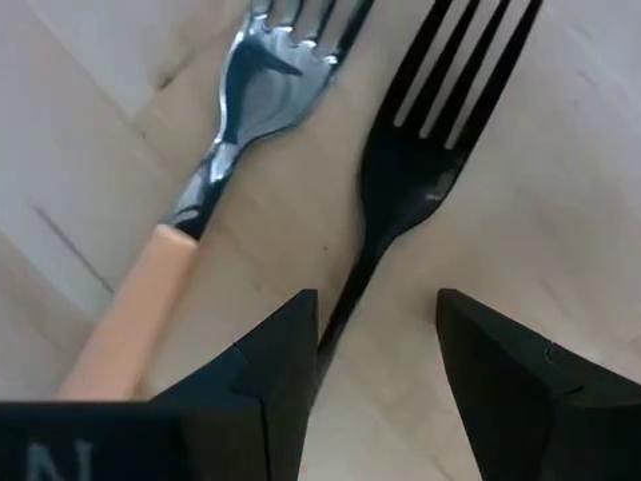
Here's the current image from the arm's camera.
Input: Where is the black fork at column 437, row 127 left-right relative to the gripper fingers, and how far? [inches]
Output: Right 0.4 inches.
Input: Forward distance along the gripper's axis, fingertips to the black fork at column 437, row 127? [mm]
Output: 8 millimeters.
